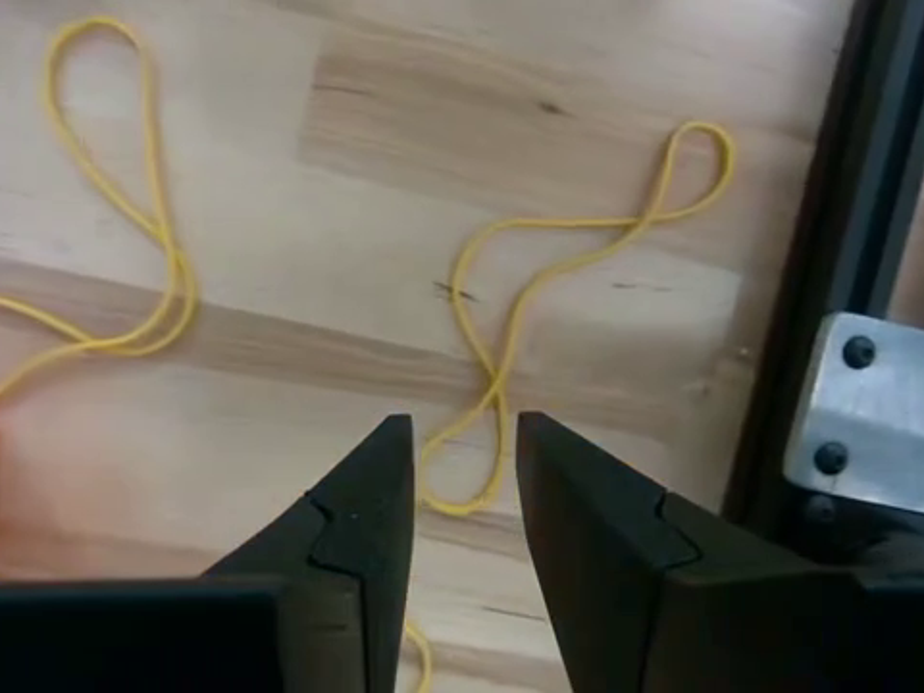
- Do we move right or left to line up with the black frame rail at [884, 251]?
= right
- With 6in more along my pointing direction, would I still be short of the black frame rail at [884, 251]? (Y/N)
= N.
